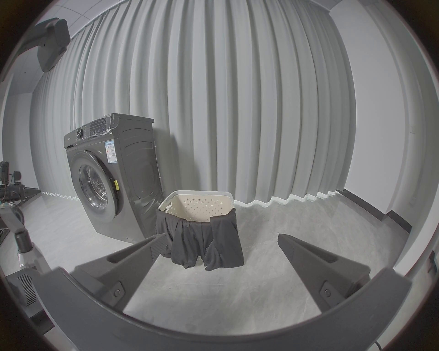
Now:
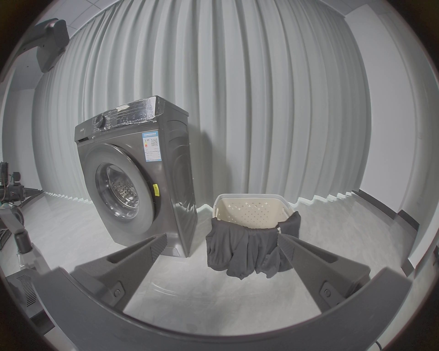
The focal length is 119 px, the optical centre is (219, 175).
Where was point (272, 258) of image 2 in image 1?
[209, 250]
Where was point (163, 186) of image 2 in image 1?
[121, 183]
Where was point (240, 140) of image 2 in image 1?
[204, 141]
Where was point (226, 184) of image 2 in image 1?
[195, 182]
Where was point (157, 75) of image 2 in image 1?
[132, 86]
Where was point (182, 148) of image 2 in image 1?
[143, 151]
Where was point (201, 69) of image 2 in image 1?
[169, 77]
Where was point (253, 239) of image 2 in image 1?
[187, 230]
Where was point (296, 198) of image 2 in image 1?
[268, 197]
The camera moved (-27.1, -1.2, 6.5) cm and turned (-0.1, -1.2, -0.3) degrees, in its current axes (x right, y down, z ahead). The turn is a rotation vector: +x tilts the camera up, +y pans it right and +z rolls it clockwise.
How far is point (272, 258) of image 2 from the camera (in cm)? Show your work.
In image 1: (209, 250)
Lens distortion: too large to triangulate
Depth by eye ≈ 43.7 cm
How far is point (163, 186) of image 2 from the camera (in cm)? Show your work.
In image 1: (121, 183)
Lens distortion: too large to triangulate
Depth by eye ≈ 44.9 cm
